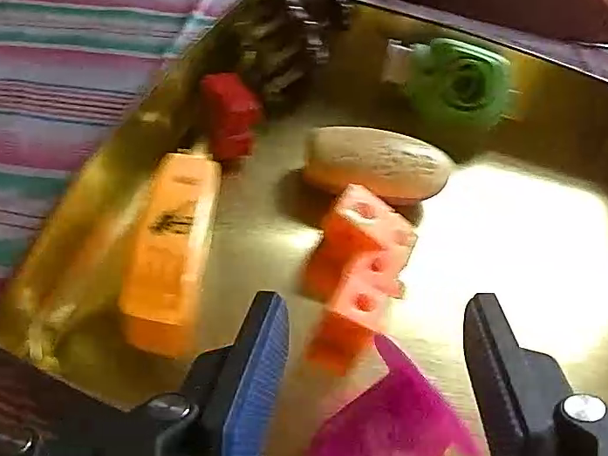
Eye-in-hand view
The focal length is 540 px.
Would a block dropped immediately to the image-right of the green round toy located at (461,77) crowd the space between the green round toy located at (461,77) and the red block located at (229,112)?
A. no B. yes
A. no
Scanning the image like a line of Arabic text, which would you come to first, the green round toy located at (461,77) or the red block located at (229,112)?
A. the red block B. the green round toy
B. the green round toy
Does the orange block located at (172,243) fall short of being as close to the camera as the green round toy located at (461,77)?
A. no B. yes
A. no
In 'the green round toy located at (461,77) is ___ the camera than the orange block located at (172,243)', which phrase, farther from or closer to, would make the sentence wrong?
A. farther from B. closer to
B. closer to
